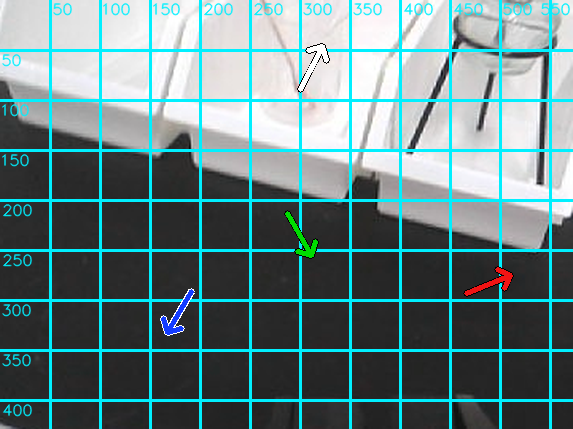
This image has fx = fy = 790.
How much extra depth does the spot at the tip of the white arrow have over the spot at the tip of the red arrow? 13.0 cm
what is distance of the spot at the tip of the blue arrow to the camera 51.0 cm
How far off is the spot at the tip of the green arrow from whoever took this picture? 57.7 cm
